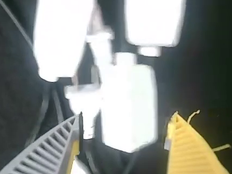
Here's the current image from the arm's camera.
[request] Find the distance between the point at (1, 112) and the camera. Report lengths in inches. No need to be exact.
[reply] Somewhere near 6 in.
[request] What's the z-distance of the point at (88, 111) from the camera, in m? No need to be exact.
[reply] Maybe 0.15 m.
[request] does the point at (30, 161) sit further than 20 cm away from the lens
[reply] No.
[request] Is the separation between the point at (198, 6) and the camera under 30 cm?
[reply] Yes.
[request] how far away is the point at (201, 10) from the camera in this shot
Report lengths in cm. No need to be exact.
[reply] That's 15 cm.
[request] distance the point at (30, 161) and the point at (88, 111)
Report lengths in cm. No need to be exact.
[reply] That's roughly 6 cm.
